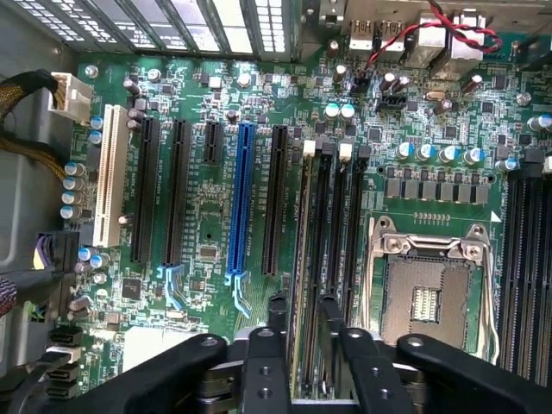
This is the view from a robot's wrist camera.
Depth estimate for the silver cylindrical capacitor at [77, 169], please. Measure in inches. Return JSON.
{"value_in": 8.2}
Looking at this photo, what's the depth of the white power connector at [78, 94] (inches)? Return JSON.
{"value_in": 7.9}
